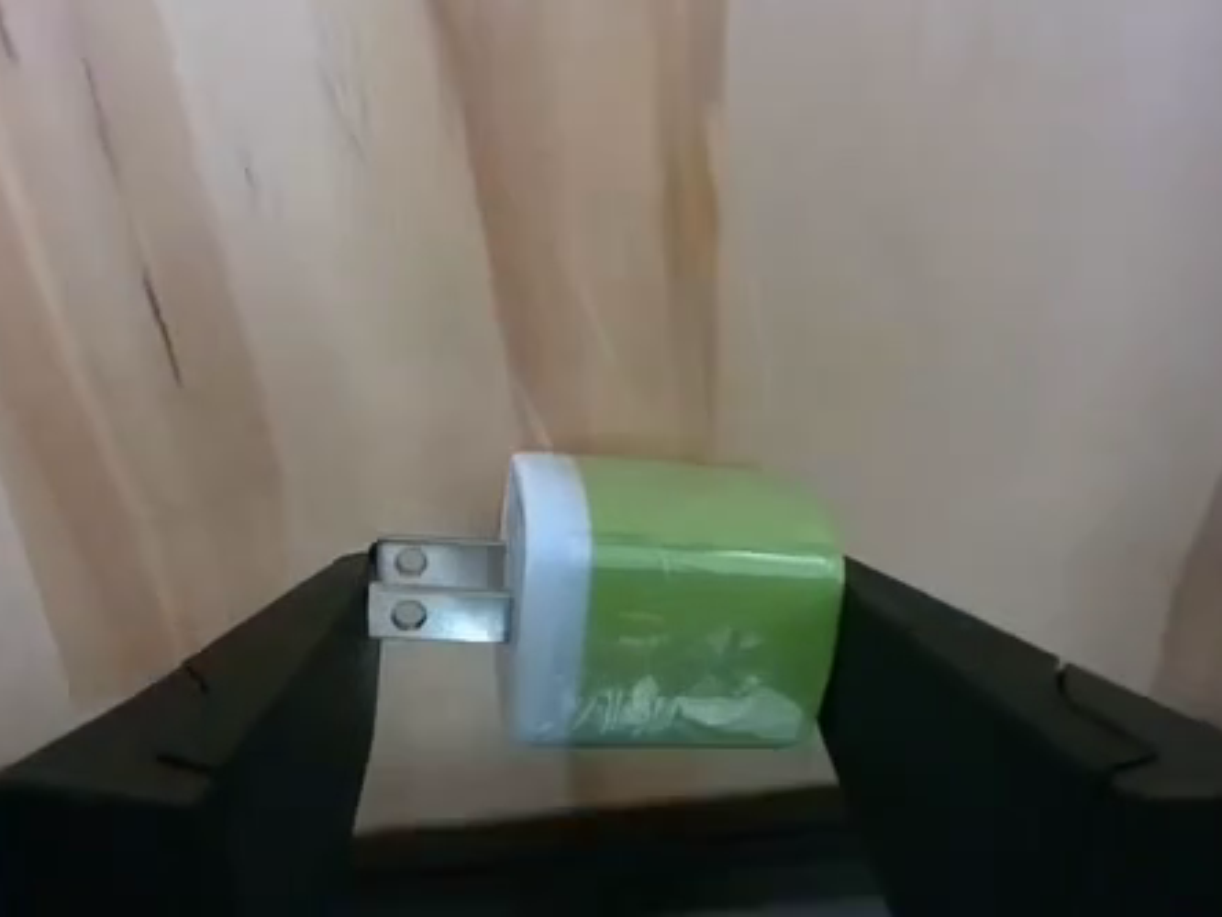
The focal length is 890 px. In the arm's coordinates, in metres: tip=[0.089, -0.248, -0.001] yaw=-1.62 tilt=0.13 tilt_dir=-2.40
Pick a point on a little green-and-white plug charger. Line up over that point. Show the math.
Little green-and-white plug charger: at (675, 601)
Going straight down, the gripper lands at: (599, 585)
Gap right in the image ≈ 0.004 m
Gap up in the image ≈ 0.011 m
Image right, in the arm's axes = (cos(yaw), sin(yaw)) = (cos(-1.62), sin(-1.62)) = (-0.049, -0.999)
Image up, in the arm's axes = (-sin(yaw), cos(yaw)) = (0.999, -0.049)
Move = gap right × image right + gap up × image up = 0.004 × (-0.049, -0.999) + 0.011 × (0.999, -0.049) = (0.011, -0.005) m
Goal = tip + move = (0.089, -0.248) + (0.011, -0.005) = (0.100, -0.253) m
Length of the move = √(0.011² + (-0.005)²) = 0.012 m
Already lined up (within 0.02 m)? 0.012 < 0.02, so yes
